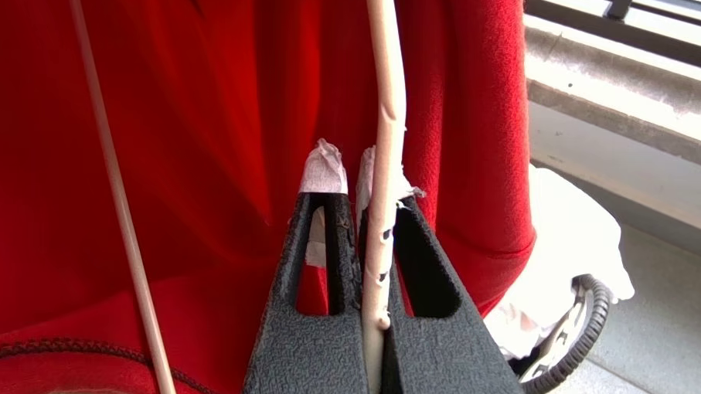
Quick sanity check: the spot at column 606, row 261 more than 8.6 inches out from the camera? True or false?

true

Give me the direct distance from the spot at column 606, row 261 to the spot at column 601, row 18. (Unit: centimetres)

33.7 centimetres

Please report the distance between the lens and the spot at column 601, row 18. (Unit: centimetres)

65.8 centimetres

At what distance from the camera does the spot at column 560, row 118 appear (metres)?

0.734 metres

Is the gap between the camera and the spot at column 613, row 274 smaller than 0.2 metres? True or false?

false

